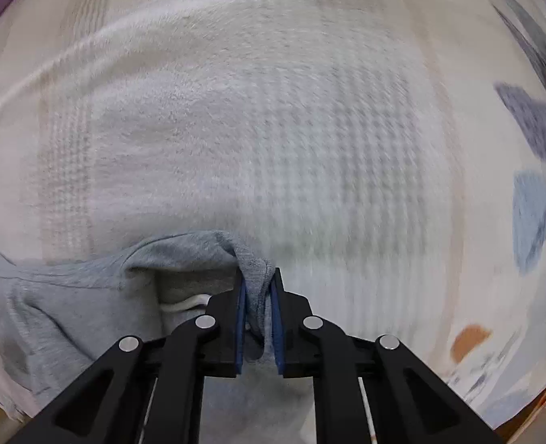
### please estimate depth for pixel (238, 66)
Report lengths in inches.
4.8 in

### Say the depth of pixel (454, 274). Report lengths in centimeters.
13.9 cm

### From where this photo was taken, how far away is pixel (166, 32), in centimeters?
11.8 cm

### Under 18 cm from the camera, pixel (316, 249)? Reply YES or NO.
YES

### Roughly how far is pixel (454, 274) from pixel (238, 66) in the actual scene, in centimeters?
20.1 cm

